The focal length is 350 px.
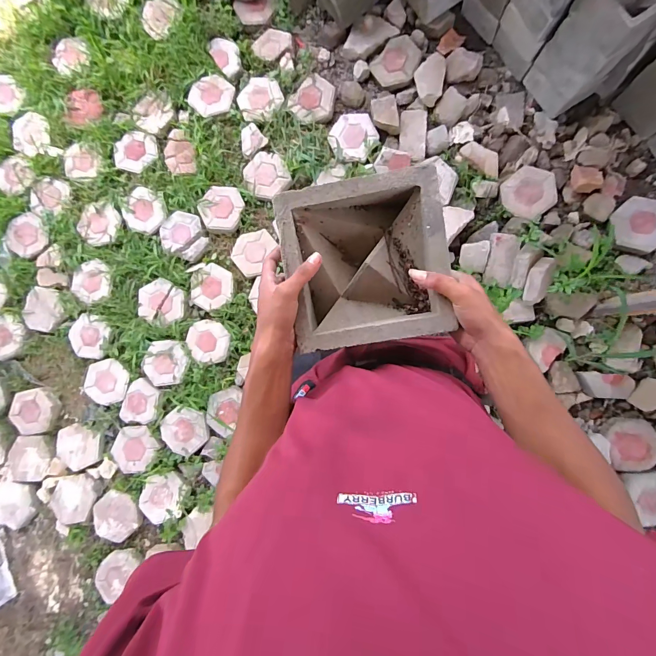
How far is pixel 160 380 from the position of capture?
1.55 metres

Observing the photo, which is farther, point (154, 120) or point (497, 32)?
point (154, 120)

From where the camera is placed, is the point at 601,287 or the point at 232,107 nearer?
the point at 601,287

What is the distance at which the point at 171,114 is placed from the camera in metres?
1.62

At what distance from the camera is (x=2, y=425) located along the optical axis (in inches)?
62.37

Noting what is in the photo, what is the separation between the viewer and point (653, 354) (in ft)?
4.50

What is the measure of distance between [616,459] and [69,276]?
8.143 feet

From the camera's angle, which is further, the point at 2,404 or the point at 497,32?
the point at 2,404

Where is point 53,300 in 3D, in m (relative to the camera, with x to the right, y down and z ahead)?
(-1.277, -0.128, 1.623)

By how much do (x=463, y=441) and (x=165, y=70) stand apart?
6.637 feet

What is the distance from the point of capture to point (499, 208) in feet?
4.80

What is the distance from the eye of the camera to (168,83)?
63.08 inches

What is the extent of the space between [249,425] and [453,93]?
1.62m

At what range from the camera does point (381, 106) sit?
146.6cm

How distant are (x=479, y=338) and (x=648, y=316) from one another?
146.1 cm

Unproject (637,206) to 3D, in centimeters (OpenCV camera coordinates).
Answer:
(119.7, -46.8, 135.0)

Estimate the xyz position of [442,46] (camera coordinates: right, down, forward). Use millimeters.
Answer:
(483, -1193, 1479)

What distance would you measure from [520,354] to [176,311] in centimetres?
148.3

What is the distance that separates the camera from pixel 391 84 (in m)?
1.47

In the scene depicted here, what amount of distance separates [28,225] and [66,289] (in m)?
0.37

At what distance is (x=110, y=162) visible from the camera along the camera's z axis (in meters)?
1.62
